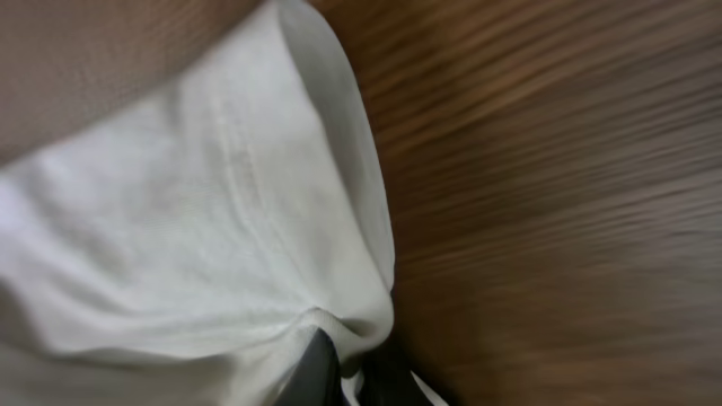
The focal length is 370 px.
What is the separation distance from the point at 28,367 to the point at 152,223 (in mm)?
105

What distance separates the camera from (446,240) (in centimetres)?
10.1

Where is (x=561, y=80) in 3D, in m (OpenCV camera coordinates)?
(0.046, -0.027, 0.082)

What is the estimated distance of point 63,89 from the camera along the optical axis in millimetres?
108

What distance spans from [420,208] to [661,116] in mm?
58

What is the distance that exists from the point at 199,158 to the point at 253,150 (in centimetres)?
1.8

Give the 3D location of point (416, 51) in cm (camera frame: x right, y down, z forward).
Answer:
(1.4, -3.5, 8.5)

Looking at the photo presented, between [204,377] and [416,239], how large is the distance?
0.099m

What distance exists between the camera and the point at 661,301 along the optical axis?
0.095 metres

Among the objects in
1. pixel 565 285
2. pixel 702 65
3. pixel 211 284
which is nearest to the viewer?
pixel 702 65

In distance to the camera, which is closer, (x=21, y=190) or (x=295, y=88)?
(x=295, y=88)

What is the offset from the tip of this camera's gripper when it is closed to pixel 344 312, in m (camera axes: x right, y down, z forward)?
(-0.004, -0.001, 0.018)

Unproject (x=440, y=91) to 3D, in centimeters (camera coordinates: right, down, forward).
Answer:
(2.0, -2.6, 8.8)

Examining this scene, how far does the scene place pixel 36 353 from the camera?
0.515 ft

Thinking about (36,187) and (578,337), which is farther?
(36,187)

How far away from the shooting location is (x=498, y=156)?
0.090 meters

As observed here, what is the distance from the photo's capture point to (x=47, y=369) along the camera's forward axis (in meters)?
0.157

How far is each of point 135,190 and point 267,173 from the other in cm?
4.8

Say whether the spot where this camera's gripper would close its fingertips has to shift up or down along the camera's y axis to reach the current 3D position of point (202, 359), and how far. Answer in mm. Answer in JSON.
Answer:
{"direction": "down", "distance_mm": 24}

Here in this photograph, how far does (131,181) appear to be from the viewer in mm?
116

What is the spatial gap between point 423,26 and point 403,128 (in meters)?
0.024

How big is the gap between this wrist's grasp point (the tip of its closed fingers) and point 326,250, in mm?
26

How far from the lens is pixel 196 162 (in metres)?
0.109

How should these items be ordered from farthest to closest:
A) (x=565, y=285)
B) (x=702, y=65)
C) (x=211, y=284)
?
(x=211, y=284)
(x=565, y=285)
(x=702, y=65)

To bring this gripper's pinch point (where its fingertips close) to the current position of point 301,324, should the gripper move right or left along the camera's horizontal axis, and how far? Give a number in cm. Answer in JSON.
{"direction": "left", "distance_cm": 1.8}

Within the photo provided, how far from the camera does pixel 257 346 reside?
0.127m
